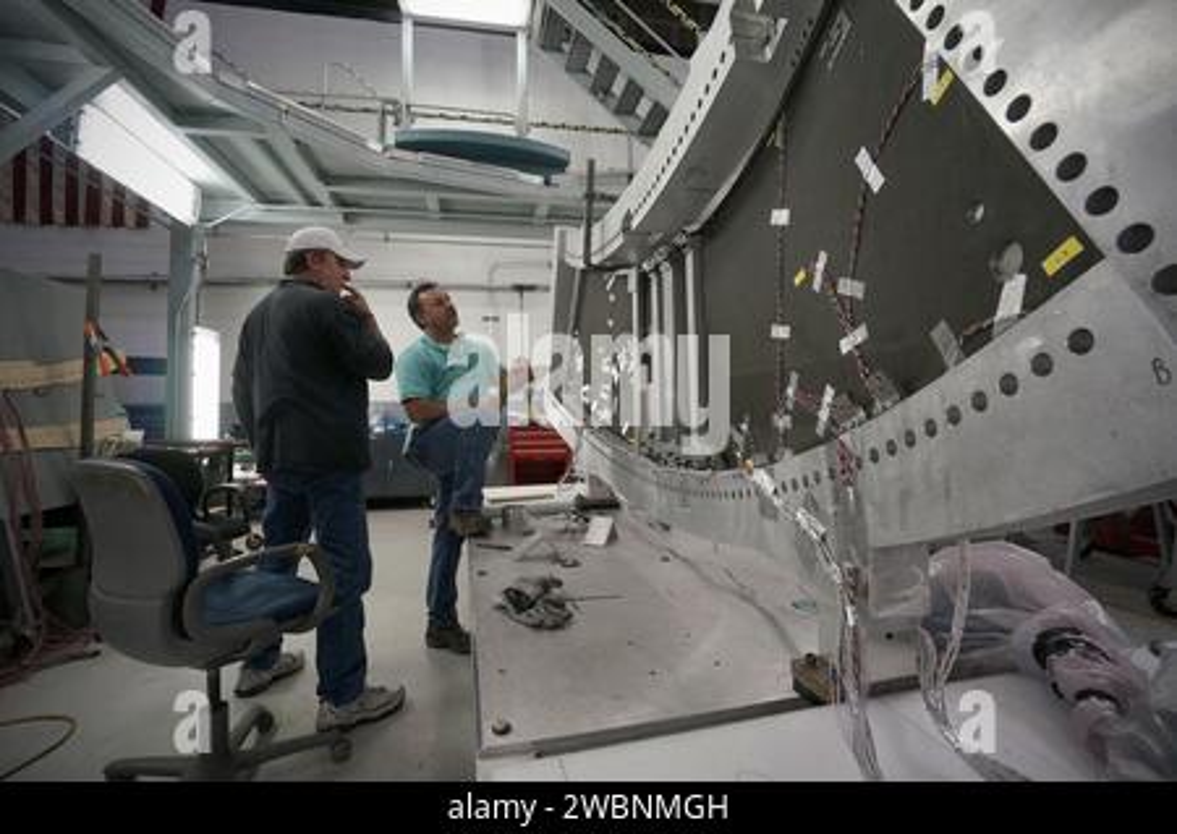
**How distant is the work boot near (359, 709) from the man in teal polo shirt near (448, 443)? In m, please. Just the number.**
1.05

**Tell me the distance from the viewpoint to the work boot near (359, 709). In m, please. Just the number.**
2.44

**Camera distance of the man in teal polo shirt near (448, 443)? In m, please. Just the number.**
2.80

**From the camera's point of view, is point (1060, 37) or the man wearing white hard hat near (317, 453) farther away?**
man wearing white hard hat near (317, 453)

**Estimate the camera's range to point (1091, 98). In m, please. Just the number.**
0.89

**What's the distance to point (359, 364) from the camera position? In m, please. Just the number.**
2.30

**Could you check if point (961, 223) is closer to the camera than 2.3 m?**
Yep.

